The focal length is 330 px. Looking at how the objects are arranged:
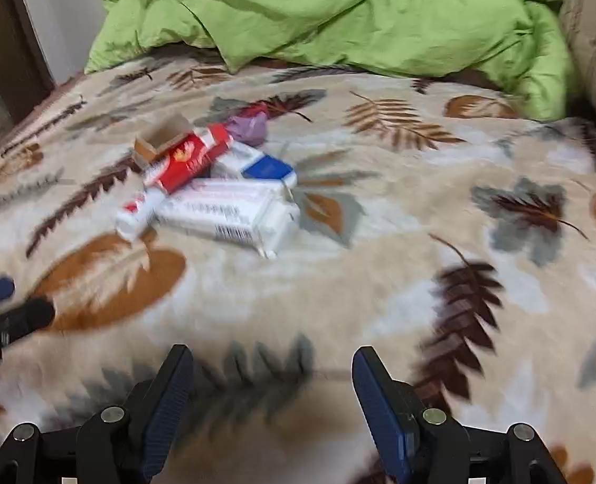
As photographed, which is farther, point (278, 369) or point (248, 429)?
point (278, 369)

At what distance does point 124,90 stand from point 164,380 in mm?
609

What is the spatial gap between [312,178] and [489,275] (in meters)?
0.18

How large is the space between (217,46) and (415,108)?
34.6cm

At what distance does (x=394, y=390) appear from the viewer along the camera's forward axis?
0.282 feet

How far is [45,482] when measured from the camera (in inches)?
1.60

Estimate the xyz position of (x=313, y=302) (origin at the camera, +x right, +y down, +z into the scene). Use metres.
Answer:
(0.011, 0.041, 0.218)

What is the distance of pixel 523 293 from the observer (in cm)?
21.3

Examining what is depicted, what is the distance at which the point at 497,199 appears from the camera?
0.29m

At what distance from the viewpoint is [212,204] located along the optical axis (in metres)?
0.26

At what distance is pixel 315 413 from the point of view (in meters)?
0.17

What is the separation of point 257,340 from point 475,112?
18.07 inches

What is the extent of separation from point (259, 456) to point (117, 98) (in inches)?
23.28

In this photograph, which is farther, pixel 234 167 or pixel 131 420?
pixel 234 167

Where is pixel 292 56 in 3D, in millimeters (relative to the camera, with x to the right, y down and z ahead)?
(-4, -337, 518)

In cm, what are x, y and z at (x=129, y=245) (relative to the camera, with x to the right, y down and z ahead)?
(-14.8, 0.1, 25.7)

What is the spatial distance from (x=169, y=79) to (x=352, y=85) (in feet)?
1.06

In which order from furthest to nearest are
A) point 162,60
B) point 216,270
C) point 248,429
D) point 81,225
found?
1. point 162,60
2. point 81,225
3. point 216,270
4. point 248,429

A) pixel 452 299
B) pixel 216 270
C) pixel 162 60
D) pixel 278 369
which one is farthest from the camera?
pixel 162 60

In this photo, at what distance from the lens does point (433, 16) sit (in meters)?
0.44

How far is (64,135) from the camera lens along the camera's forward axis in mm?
421

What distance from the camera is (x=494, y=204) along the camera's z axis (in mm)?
283

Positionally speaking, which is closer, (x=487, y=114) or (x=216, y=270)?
(x=216, y=270)
